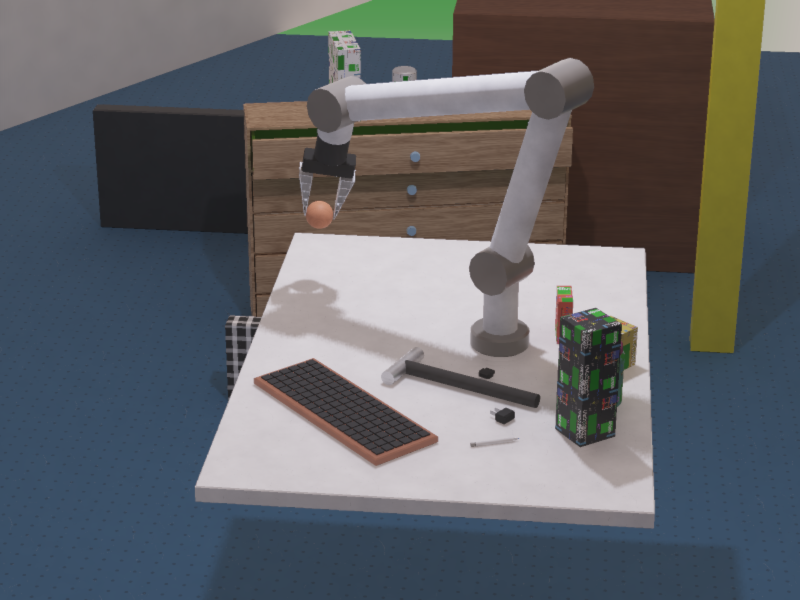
### The spot at pixel 100,134 and the spot at pixel 394,369: which one is nearer to the camera?
The spot at pixel 394,369

### what depth is the box at 588,376 at
(in m)
3.02 m

### Distance of the keyboard at 346,411 from the lens? (in m)
3.14 m

### By how much does the camera's distance to the spot at pixel 725,160 exceed its distance to the hammer at 455,379? (in m)
1.63 m

### Quick one: depth of the plug at 503,415? (in m)
3.13 m

### Compare the depth of the spot at pixel 491,377 and the spot at pixel 322,78; which is closer to the camera?
The spot at pixel 491,377

### Is the spot at pixel 330,395 less than 7.8 m out from the lens?
Yep

